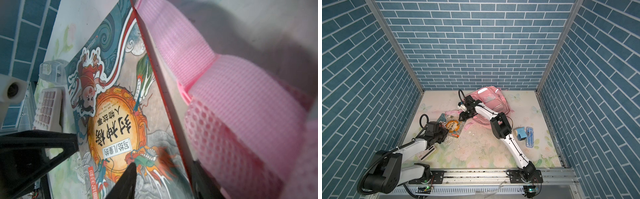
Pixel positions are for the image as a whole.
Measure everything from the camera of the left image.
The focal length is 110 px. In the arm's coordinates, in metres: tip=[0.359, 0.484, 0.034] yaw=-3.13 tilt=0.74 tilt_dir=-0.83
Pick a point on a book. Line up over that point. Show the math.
Book: pixel (112, 112)
Where the gripper would land: (168, 161)
Gap right in the picture ≈ -0.082 m
Gap up in the picture ≈ 0.044 m
Picture right, in the arm's axes = (cos(yaw), sin(yaw)) = (cos(-3.13), sin(-3.13)) = (-1.000, -0.012)
Picture up, in the arm's axes = (-sin(yaw), cos(yaw)) = (0.012, -1.000)
Move = gap right · picture right + gap up · picture up = -0.082 · (-1.000, -0.012) + 0.044 · (0.012, -1.000) = (0.083, -0.043) m
Target = tip + move = (0.359, 0.484) + (0.083, -0.043) = (0.442, 0.441) m
Length of the move = √(0.083² + (-0.043)²) = 0.093 m
Lined up already (within 0.02 m)? 0.093 ≥ 0.02, so no
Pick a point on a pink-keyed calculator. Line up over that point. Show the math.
Pink-keyed calculator: pixel (48, 110)
Where the gripper would land: (168, 161)
Gap right in the picture ≈ -0.277 m
Gap up in the picture ≈ 0.048 m
Picture right, in the arm's axes = (cos(yaw), sin(yaw)) = (cos(-3.13), sin(-3.13)) = (-1.000, -0.012)
Picture up, in the arm's axes = (-sin(yaw), cos(yaw)) = (0.012, -1.000)
Move = gap right · picture right + gap up · picture up = -0.277 · (-1.000, -0.012) + 0.048 · (0.012, -1.000) = (0.278, -0.045) m
Target = tip + move = (0.359, 0.484) + (0.278, -0.045) = (0.637, 0.439) m
Length of the move = √(0.278² + (-0.045)²) = 0.282 m
Lined up already (within 0.02 m)? 0.282 ≥ 0.02, so no
